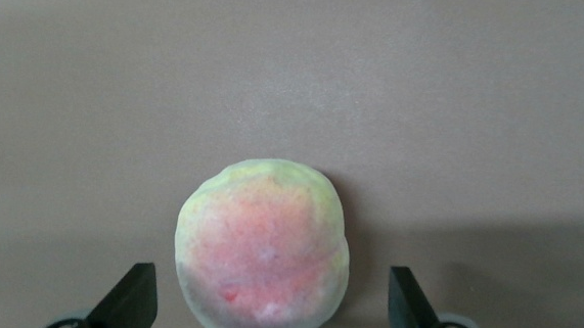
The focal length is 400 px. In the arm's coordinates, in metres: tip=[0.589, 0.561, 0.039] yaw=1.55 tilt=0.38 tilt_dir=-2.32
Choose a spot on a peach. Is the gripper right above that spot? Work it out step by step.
Peach: at (263, 252)
Going straight down, the gripper lands at: (276, 274)
Offset right in the image ≈ 0.005 m (measured in the arm's xy plane; from this camera angle, the point appears left of the landing spot)
Offset up in the image ≈ 0.013 m
Image right, in the arm's axes = (cos(yaw), sin(yaw)) = (cos(1.55), sin(1.55)) = (0.021, 1.000)
Image up, in the arm's axes = (-sin(yaw), cos(yaw)) = (-1.000, 0.021)
Move = offset right · image right + offset up · image up = 0.005 · (0.021, 1.000) + 0.013 · (-1.000, 0.021) = (-0.013, 0.005) m
New position = tip + move = (0.589, 0.561) + (-0.013, 0.005) = (0.576, 0.566) m
Length of the move = √((-0.013)² + 0.005²) = 0.014 m
Lined up (within 0.02 m)? 0.014 < 0.02, so yes
